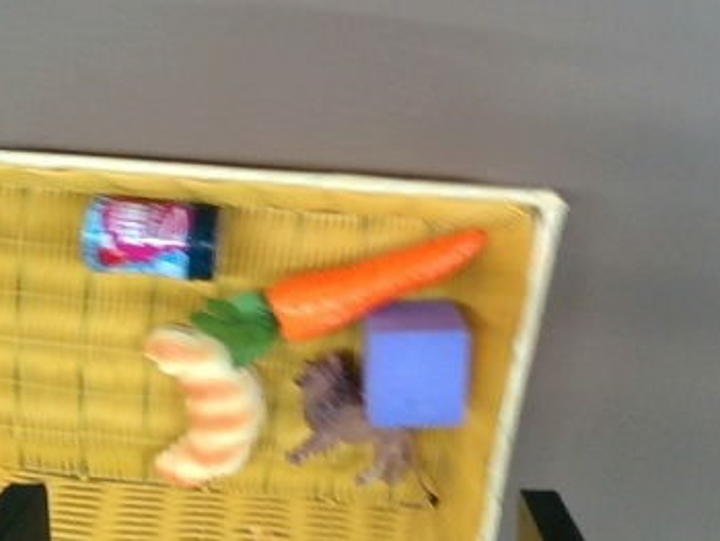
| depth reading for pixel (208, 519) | 57.4 centimeters |
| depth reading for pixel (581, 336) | 55.2 centimeters |
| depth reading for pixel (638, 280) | 53.9 centimeters |
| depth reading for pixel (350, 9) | 47.0 centimeters |
